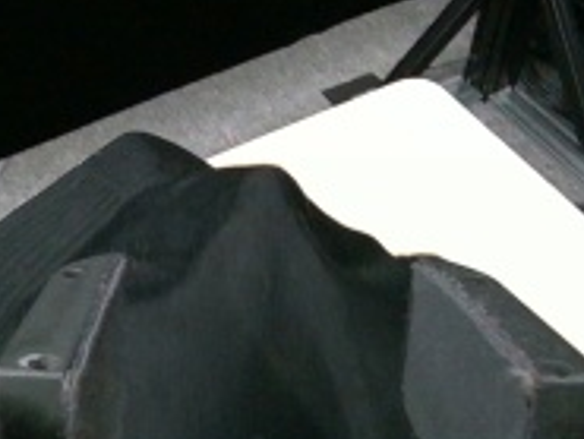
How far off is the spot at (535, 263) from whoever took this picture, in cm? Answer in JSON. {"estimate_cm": 45.4}
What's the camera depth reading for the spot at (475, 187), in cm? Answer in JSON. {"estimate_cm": 49.8}
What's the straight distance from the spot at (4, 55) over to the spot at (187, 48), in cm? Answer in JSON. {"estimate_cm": 35.2}
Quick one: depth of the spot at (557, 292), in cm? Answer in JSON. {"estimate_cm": 44.0}
